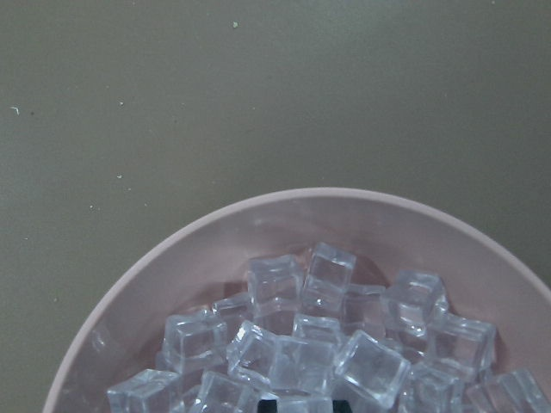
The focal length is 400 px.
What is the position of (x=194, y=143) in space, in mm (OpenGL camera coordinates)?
(-52, 42, -257)

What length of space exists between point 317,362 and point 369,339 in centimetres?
2.4

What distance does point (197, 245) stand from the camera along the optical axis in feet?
0.520

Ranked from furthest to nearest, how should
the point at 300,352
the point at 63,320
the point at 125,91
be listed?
the point at 125,91 > the point at 63,320 > the point at 300,352

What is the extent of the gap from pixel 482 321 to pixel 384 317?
0.138ft

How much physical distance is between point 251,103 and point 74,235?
0.138 metres

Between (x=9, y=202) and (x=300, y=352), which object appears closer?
(x=300, y=352)

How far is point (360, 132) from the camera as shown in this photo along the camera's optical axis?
25.7 cm

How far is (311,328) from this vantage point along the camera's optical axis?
0.185 metres

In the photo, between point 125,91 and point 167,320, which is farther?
point 125,91

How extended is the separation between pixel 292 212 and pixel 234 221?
0.078 ft

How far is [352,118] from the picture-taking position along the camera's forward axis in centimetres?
25.9

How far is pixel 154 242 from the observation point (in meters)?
0.245

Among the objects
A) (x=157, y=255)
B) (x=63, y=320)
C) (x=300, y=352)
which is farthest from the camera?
(x=63, y=320)

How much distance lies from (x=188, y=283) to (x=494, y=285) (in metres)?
0.129

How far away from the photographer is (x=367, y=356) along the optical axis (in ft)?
0.539

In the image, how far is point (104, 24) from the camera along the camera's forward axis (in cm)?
27.4

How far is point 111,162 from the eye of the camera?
0.837 ft

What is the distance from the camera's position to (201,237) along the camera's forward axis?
0.155 metres

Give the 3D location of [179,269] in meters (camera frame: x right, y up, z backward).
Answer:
(-0.040, -0.025, -0.167)

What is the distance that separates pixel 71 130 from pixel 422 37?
0.240m

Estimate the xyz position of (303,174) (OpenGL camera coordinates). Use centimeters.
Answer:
(1.7, 2.2, -25.2)

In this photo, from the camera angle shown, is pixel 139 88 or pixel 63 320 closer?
pixel 63 320
